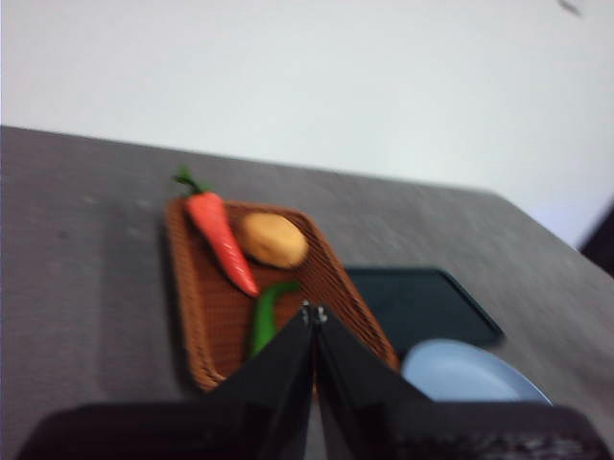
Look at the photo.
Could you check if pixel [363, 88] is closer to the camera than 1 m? Yes
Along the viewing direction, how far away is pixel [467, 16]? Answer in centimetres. Close to 84.6 cm.
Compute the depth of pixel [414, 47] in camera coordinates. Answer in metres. Depth: 0.843 m.
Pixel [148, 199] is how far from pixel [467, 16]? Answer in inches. Best guess: 27.0 in.
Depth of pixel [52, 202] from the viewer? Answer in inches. Approximately 21.3 in.
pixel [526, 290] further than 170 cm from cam No
